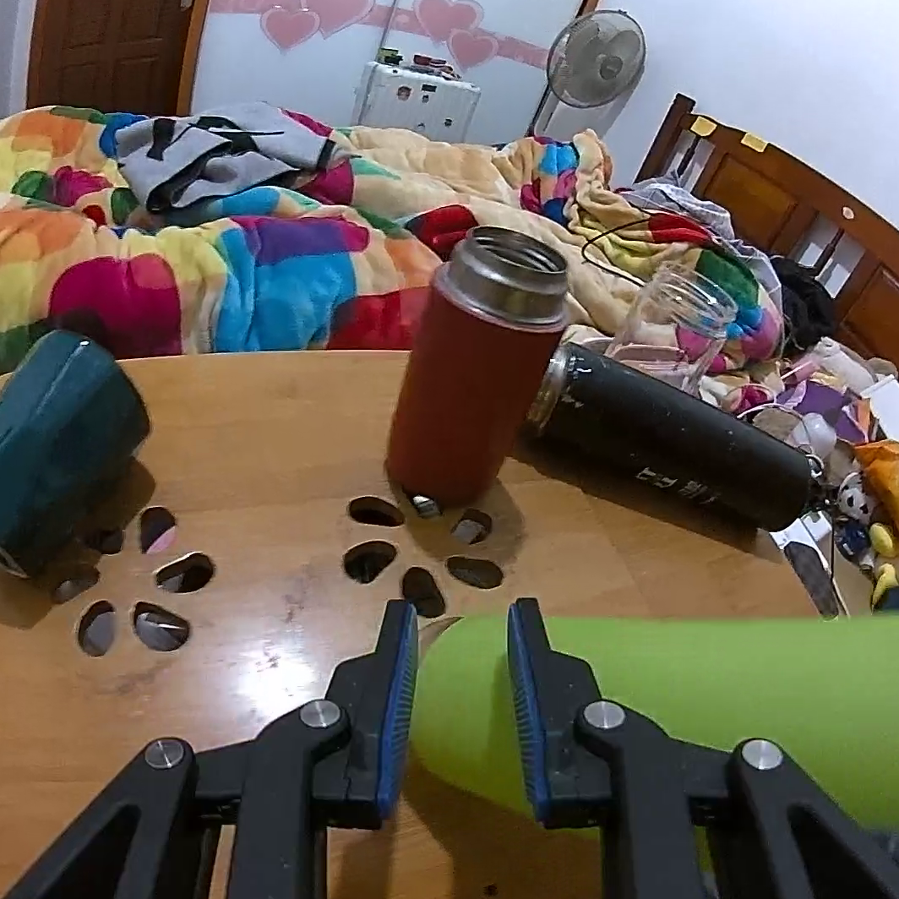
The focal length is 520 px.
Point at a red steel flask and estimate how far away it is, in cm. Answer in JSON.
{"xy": [476, 378], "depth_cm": 20.5}
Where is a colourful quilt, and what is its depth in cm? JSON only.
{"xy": [171, 260], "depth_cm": 39.5}
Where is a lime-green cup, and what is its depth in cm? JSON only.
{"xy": [763, 700], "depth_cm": 8.5}
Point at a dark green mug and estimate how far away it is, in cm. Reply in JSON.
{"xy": [45, 454], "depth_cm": 14.7}
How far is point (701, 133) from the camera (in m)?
1.230
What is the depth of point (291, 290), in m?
0.452
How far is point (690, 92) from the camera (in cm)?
124.9
